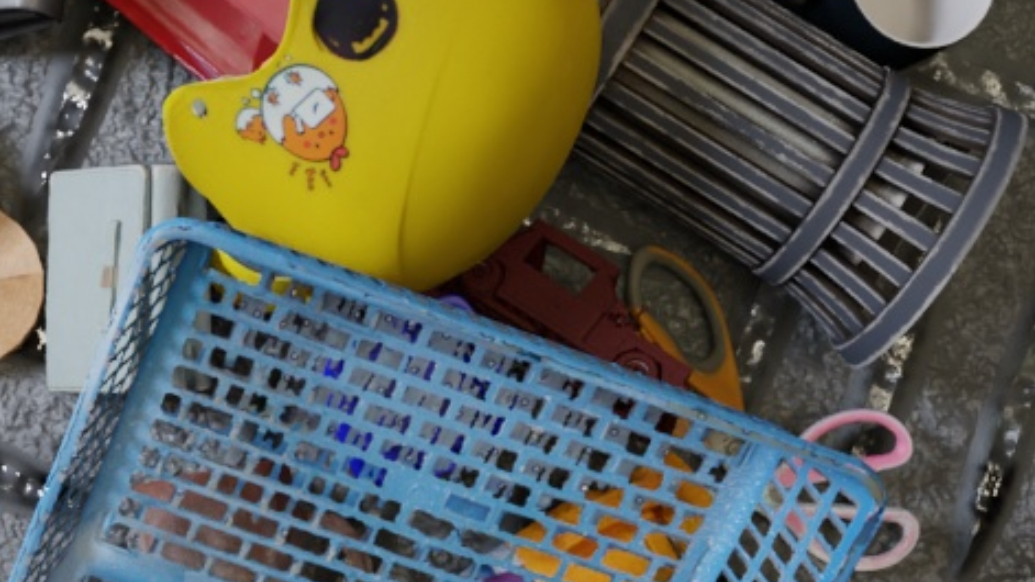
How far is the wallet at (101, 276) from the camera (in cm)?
110.4
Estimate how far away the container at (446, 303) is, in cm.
110.0
